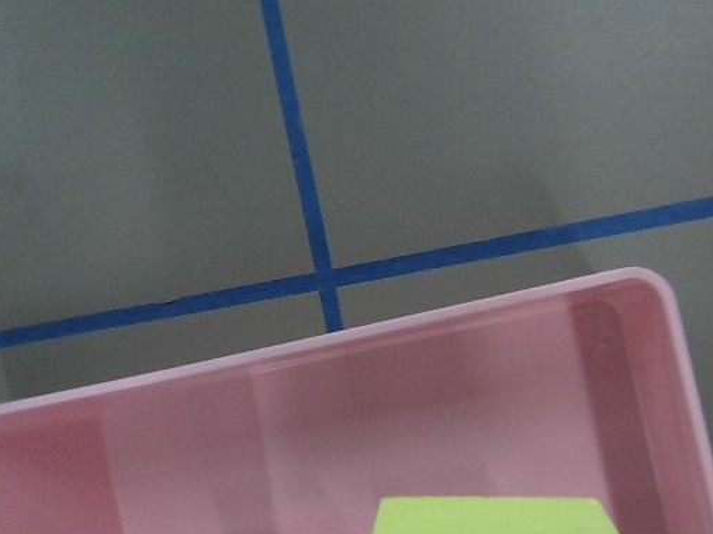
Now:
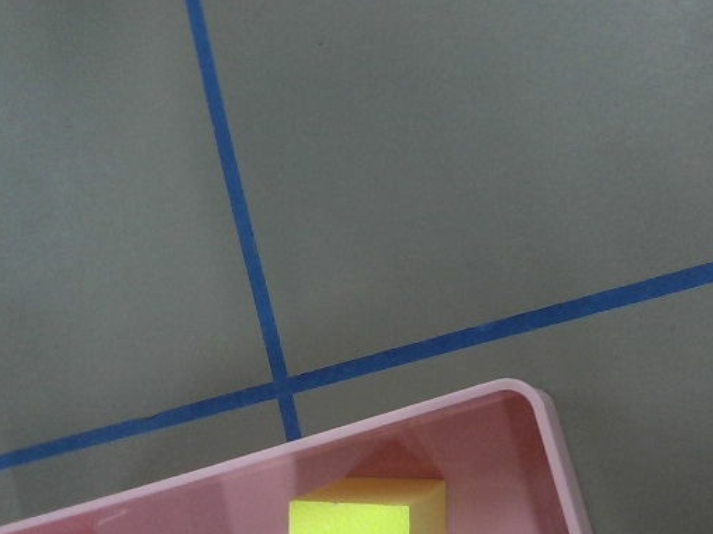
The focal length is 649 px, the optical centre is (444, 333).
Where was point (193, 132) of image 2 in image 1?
out of view
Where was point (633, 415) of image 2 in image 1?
[700, 330]
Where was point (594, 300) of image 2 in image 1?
[672, 210]
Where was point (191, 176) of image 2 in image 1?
[234, 36]
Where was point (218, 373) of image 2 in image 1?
[253, 258]
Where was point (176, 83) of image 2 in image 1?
out of view
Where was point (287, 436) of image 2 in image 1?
[329, 328]
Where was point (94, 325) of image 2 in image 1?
[108, 195]
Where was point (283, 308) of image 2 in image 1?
[332, 193]
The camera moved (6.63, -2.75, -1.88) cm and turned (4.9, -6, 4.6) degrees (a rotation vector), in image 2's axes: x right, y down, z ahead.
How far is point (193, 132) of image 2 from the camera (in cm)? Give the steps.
Same point in image 1: out of view, so can't triangulate
Depth ≈ 39.8 cm
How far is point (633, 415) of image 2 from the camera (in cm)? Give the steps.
Same point in image 1: (700, 330)
Lens distortion: small
Without the rotation = (700, 330) rotated by (-4.9, 6, -4.6) degrees = (784, 362)
Disparity in x = 784 - 633 = 151 px
Pixels from centre = 784 - 444 = 340 px
Depth = (focal length * move right - pixels from centre * move ahead) / disparity = (649 * 6.63 - 340 * (-1.88)) / 151 = (4302.87 - (-639.2)) / 151 = 4942.07 / 151 = 32.7 cm
